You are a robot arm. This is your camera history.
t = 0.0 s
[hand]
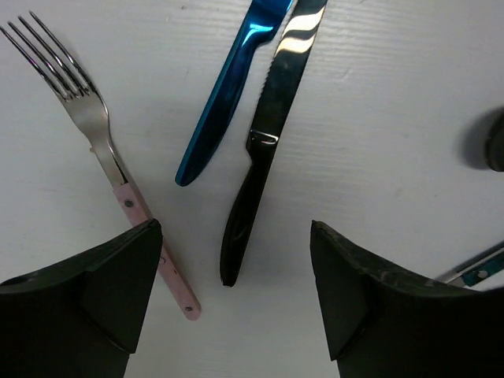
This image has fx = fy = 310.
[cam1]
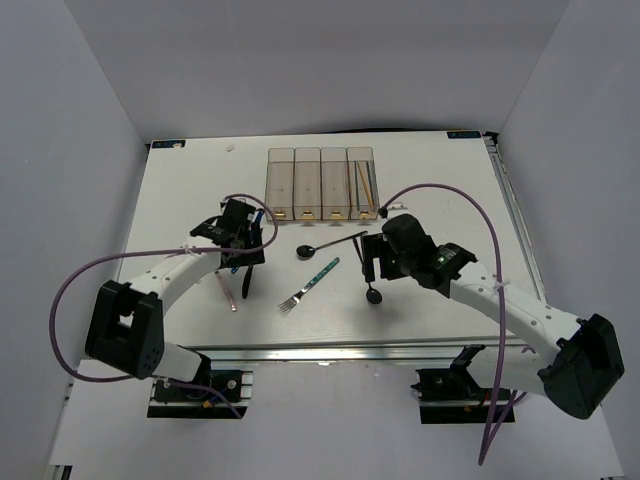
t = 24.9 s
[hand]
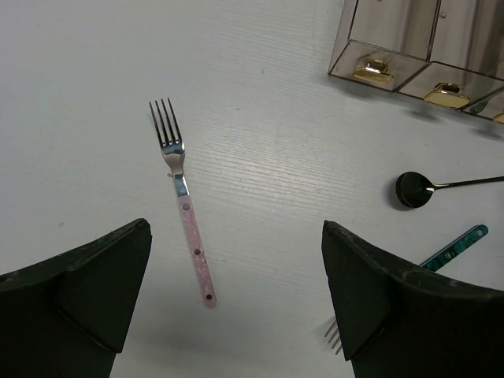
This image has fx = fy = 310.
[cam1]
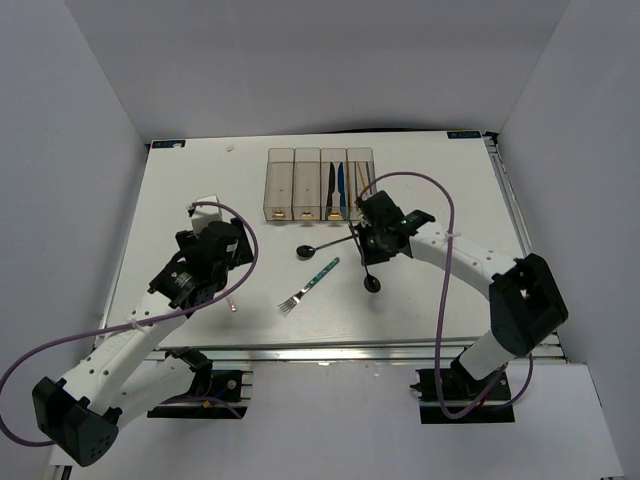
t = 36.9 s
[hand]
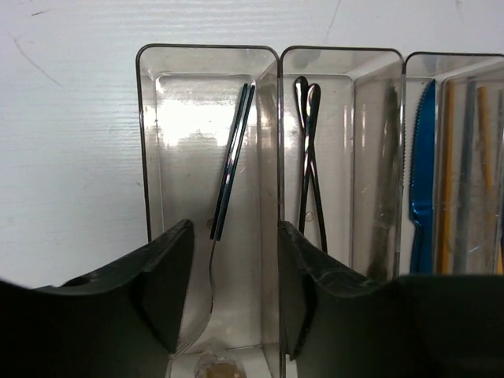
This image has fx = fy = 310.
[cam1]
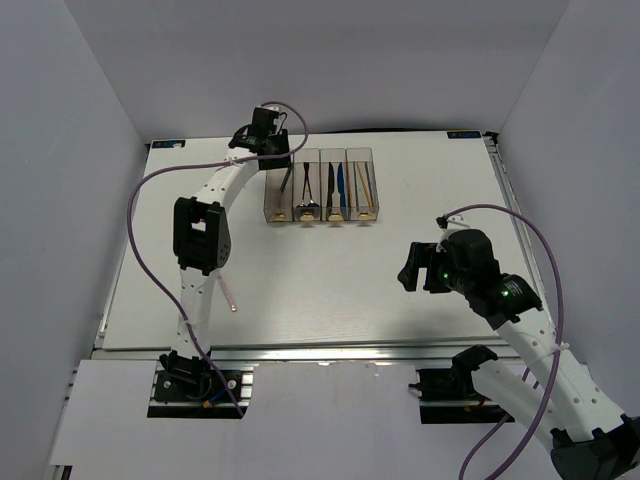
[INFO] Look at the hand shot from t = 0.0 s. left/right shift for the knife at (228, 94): 0.5cm left
